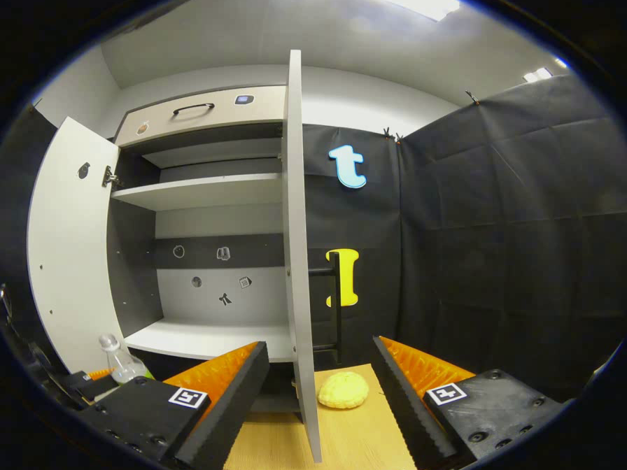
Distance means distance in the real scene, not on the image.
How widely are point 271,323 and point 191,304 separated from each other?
0.30 m

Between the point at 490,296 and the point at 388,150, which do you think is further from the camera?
the point at 388,150

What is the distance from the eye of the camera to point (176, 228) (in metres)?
0.68

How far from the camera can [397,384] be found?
3.20 inches

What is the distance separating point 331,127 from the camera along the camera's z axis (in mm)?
1151

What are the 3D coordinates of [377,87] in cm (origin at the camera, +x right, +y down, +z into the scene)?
(49.8, -132.6, 134.4)

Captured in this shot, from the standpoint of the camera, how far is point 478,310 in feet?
2.16

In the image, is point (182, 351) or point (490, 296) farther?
point (490, 296)

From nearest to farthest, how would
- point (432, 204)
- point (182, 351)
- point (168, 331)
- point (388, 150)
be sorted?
point (182, 351) → point (168, 331) → point (432, 204) → point (388, 150)

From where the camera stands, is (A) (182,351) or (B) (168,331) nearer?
(A) (182,351)

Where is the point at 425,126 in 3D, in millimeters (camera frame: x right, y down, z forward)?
(604, -674, 969)

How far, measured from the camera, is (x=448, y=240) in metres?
0.86

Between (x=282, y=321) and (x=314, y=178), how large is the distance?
75.5 centimetres

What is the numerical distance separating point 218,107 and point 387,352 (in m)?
0.63

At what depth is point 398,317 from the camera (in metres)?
1.10

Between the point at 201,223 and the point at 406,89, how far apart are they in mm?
1952

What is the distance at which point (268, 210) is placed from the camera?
74.2cm

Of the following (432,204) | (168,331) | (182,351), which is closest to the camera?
(182,351)

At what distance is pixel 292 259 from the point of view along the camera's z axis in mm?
192

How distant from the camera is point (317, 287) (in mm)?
1019

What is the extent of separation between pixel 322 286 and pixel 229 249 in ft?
1.65

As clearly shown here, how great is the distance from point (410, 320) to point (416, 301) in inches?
5.13

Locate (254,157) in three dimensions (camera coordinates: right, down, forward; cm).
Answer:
(-19.7, -29.4, 68.9)
